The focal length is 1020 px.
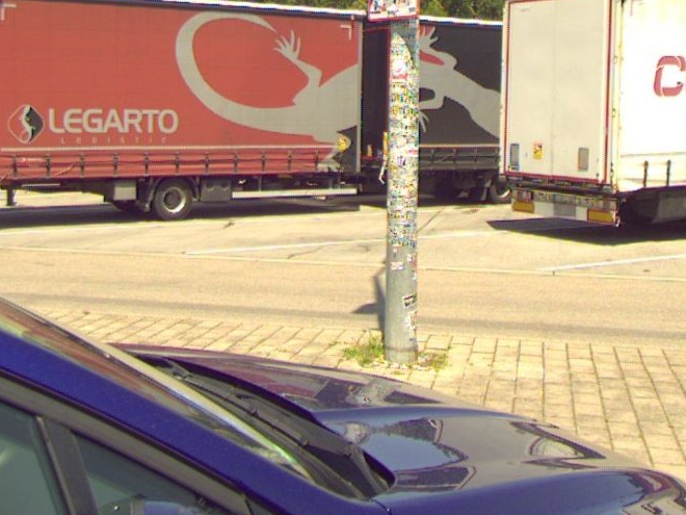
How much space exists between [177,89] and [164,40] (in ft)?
3.00

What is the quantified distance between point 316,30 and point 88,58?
4.85 metres

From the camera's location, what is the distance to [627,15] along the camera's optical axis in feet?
52.5

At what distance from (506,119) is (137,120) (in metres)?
6.61

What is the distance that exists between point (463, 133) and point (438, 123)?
0.60 m

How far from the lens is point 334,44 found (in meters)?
20.6

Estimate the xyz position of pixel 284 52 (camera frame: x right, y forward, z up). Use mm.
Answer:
(-1190, 19946, 3905)

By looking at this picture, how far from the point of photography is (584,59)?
16.3m

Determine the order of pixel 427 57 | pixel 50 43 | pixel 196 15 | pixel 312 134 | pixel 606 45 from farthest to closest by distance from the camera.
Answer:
pixel 427 57
pixel 312 134
pixel 196 15
pixel 50 43
pixel 606 45

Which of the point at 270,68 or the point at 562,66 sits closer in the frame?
the point at 562,66

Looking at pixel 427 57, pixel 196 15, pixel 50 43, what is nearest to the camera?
pixel 50 43

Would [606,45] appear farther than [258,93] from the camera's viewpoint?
No

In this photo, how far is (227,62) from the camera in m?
19.2

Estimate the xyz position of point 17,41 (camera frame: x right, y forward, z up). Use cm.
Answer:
(-557, 1689, 354)

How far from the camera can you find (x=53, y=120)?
57.3 feet

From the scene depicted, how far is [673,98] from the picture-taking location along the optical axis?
55.3 ft

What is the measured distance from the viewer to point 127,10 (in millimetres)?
18000

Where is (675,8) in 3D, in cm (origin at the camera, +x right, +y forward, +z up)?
(532, 1665, 388)

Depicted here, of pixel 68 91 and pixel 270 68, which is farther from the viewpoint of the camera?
pixel 270 68

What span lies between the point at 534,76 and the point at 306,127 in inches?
202

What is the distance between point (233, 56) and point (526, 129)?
5.74 metres

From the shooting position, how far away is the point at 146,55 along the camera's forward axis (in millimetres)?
18280

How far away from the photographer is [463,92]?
74.5ft
